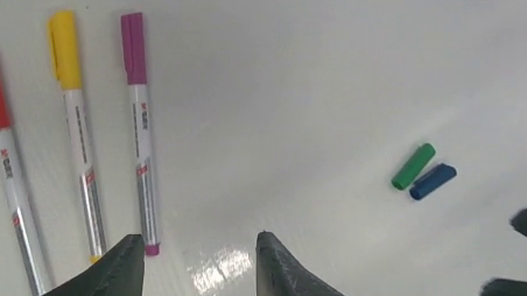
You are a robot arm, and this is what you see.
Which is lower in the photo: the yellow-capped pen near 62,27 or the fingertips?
The fingertips.
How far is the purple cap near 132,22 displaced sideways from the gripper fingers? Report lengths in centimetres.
4.2 centimetres to the left.
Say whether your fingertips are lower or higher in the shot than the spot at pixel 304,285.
Higher.
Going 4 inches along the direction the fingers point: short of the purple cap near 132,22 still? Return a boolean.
True
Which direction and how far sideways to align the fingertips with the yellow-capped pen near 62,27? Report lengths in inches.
3.0 inches to the left.
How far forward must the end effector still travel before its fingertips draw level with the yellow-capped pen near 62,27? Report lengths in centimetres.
13.3 centimetres.
